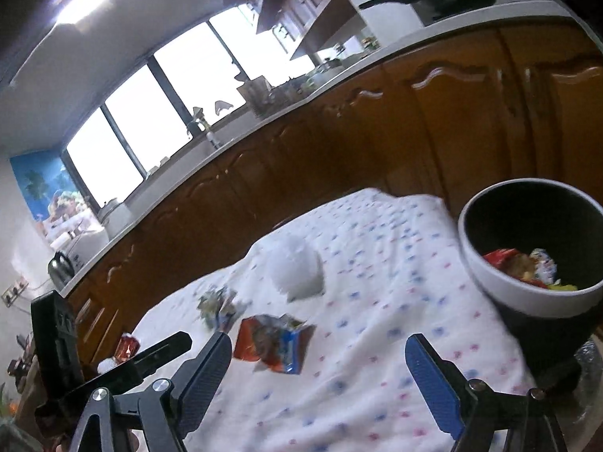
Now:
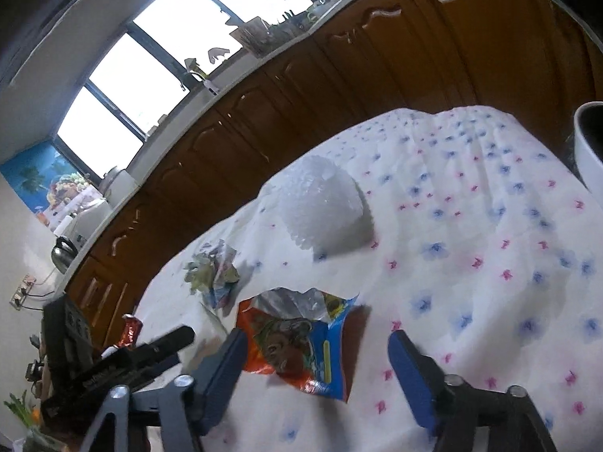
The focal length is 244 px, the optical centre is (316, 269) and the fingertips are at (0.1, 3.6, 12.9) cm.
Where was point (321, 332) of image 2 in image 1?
[288, 336]
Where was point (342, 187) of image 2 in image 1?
[307, 258]
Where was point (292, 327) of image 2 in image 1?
[272, 331]
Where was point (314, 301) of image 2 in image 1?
[285, 322]
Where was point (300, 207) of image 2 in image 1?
[280, 269]
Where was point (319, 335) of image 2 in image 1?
[286, 338]
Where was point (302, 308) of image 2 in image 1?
[278, 323]
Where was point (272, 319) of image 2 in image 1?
[262, 325]
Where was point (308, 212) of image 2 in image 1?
[285, 272]
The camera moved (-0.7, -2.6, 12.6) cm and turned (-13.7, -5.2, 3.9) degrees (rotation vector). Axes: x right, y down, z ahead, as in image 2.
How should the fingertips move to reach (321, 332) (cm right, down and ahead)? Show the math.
Same point in image 1: (288, 336)
Lens distortion: small
Without the rotation = (288, 336) rotated by (13.7, 5.2, -3.9) degrees = (313, 277)
Shift in y = 277 - 332 = -55 px
Pixels from centre = 277 - 269 = 8 px
Depth = (focal length * move down - pixels from centre * move ahead) / shift = (244 * (-2.6) - 8 * 12.6) / (-55) = (-634.4 - 100.8) / (-55) = -735.2 / (-55) = 13.4 cm
Right of the camera = (x - centre x) * depth / focal length = (321 - 316) * 13.4 / 244 = 0.3 cm
Down from the camera = (y - centre y) * depth / focal length = (332 - 269) * 13.4 / 244 = 3.5 cm
Offset = (right, down, depth) - fingertips = (0.3, 3.5, 13.4) - (0.1, 3.6, 12.9) = (0.2, -0.1, 0.5) cm
If I closed now, would that point be between the fingertips? yes
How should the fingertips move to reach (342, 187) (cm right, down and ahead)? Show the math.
Same point in image 1: (307, 258)
Lens distortion: too large to triangulate
Depth ~ 18.2 cm
Right of the camera ~ 2.0 cm
Down from the camera ~ -6.4 cm
Offset = (right, down, depth) - fingertips = (2.0, -6.4, 18.2) - (0.1, 3.6, 12.9) = (1.9, -10.0, 5.3) cm
If I closed now, would that point be between the fingertips? no
